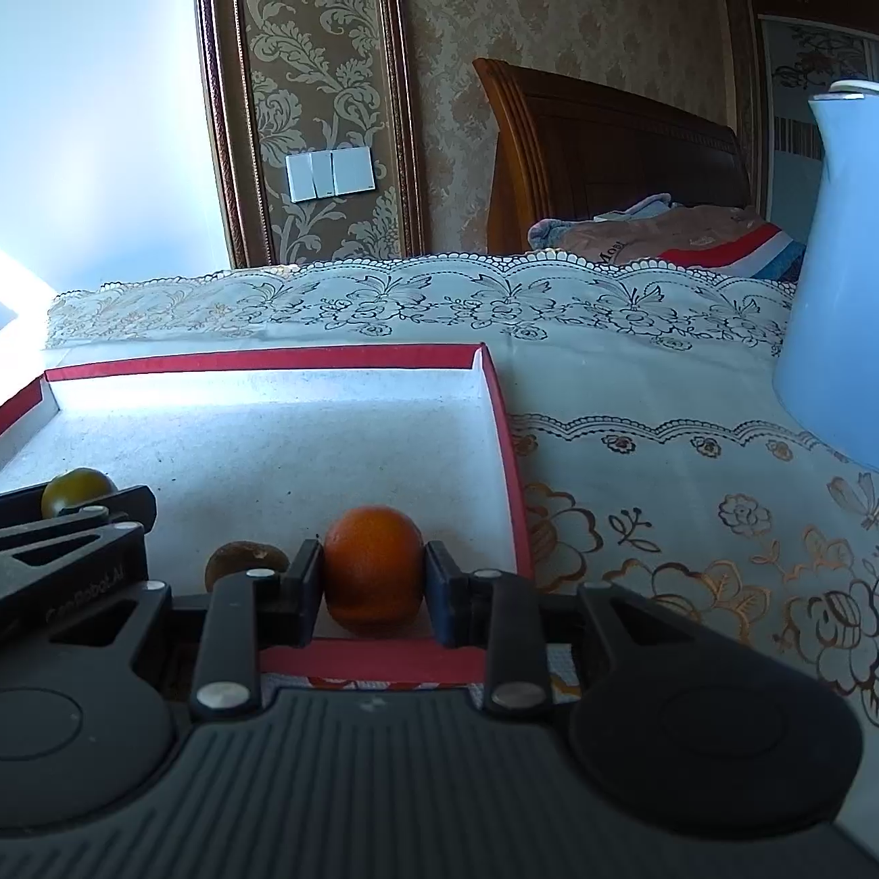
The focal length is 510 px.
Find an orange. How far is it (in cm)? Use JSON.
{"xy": [374, 573], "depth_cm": 12.4}
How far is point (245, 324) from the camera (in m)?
0.447
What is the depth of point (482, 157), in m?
1.061
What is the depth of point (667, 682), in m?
0.052
